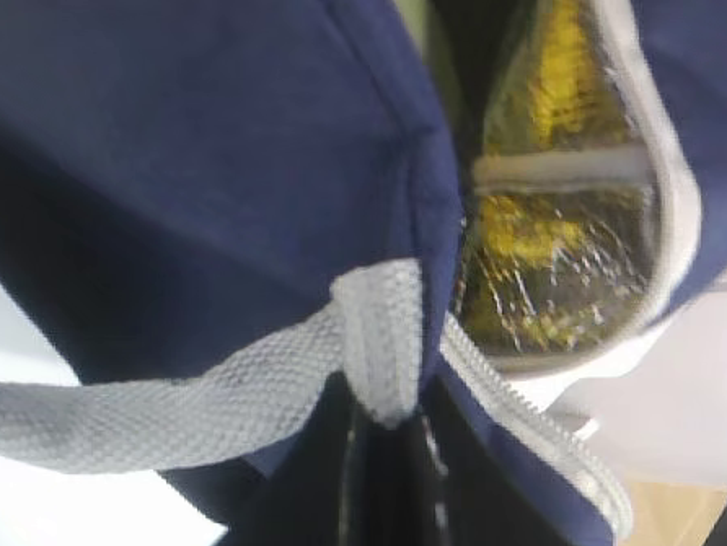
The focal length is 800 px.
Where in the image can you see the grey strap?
(93, 403)

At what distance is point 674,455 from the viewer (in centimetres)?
150.4

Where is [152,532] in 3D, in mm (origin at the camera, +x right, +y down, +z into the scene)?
(-75, 91, 293)

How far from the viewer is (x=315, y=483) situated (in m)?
0.087

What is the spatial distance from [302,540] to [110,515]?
23.0 centimetres

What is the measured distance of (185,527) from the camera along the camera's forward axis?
301 millimetres

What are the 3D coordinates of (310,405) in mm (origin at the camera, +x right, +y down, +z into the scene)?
(-7, 19, 114)

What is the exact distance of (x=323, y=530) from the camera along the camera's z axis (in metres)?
0.079

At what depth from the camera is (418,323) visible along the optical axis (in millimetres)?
103

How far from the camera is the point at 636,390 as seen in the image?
143.2 cm

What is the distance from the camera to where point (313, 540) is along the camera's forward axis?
3.01 inches

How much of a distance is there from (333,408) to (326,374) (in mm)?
11

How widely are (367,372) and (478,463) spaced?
0.063 ft

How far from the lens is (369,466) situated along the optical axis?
97 millimetres

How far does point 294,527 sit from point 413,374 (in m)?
0.029
